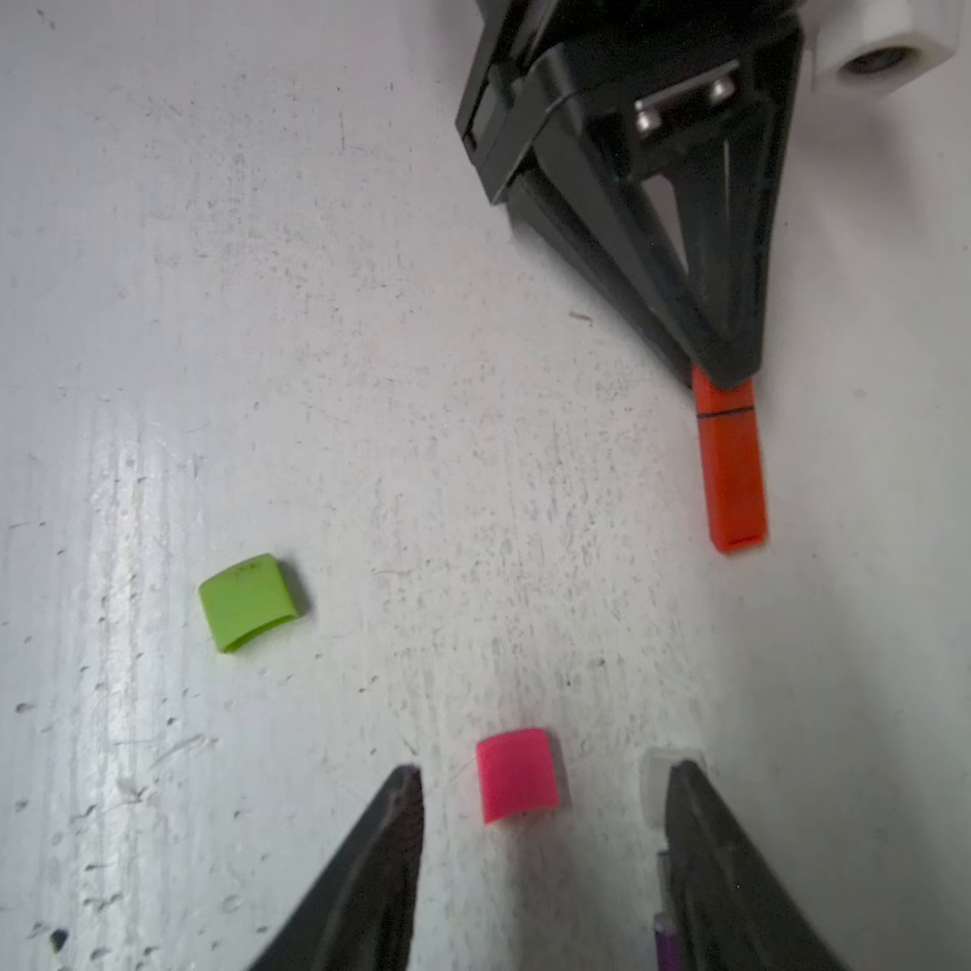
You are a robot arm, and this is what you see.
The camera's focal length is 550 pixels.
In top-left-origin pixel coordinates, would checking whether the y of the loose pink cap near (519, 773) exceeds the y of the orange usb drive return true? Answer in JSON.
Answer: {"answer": "yes"}
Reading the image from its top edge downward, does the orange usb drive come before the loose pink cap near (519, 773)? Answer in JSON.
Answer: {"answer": "yes"}
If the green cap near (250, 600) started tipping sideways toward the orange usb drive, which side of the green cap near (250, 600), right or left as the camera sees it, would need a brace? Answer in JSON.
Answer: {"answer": "right"}
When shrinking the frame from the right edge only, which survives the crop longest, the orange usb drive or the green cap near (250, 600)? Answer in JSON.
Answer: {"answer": "the green cap"}
